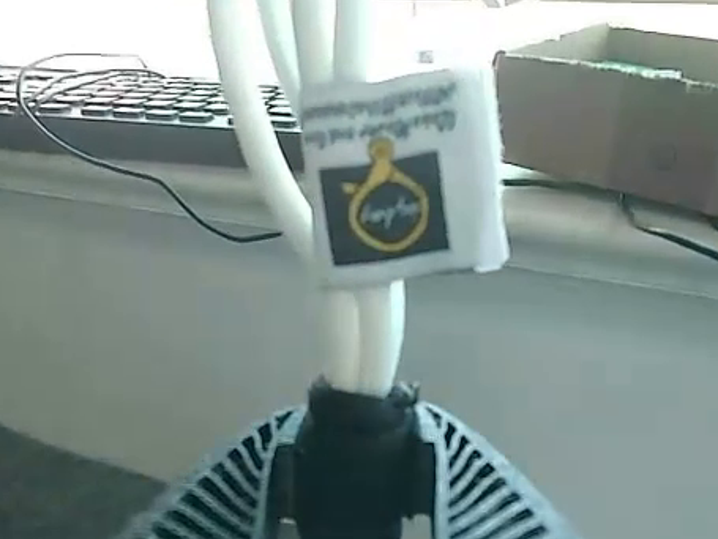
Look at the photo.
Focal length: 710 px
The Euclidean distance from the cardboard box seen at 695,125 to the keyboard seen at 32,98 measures 41.4 cm.
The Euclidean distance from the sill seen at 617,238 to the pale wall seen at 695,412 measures 10.4 cm.
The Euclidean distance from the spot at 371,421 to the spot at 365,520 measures 1.8 cm.
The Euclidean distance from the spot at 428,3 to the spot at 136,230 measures 46.4 cm.
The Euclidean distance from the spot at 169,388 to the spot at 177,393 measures 0.7 cm.
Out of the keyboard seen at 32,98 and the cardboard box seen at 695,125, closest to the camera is the cardboard box.
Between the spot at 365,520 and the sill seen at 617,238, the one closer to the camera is the spot at 365,520.
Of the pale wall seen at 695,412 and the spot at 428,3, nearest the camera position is the pale wall seen at 695,412.
